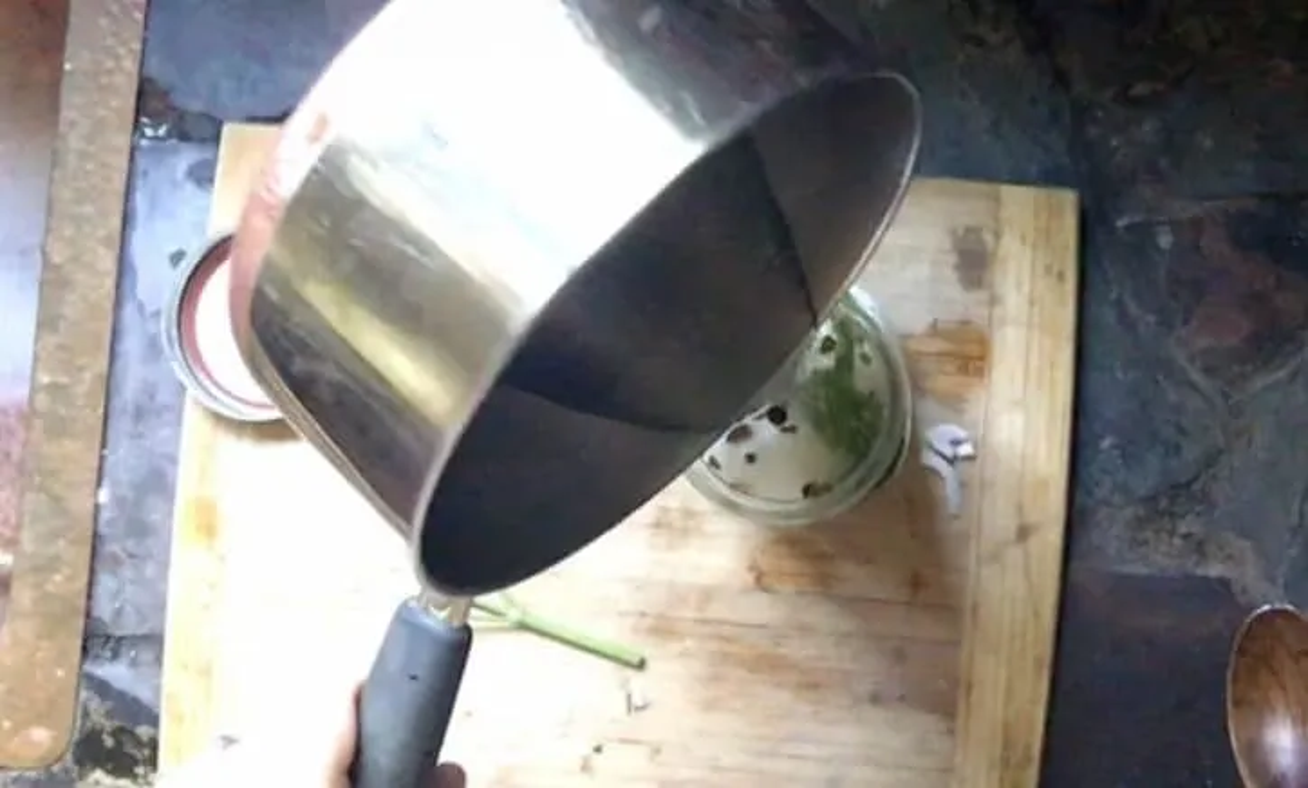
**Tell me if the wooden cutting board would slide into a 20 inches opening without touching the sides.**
yes

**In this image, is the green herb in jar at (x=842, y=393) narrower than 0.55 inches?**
no

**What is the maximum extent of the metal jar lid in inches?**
approx. 2.5 inches

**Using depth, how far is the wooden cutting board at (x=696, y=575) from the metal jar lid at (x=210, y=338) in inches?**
approx. 8.1 inches

